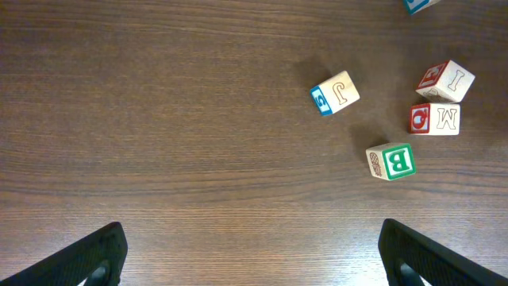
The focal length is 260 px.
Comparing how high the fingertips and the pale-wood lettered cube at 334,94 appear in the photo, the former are lower.
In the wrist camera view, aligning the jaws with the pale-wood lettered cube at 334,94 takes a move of 3in to the right and 0in up.
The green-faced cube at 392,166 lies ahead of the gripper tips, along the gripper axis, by 5in.
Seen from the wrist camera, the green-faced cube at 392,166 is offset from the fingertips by 5in to the right.
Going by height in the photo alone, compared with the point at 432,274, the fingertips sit higher.
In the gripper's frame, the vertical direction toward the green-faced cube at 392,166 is down.
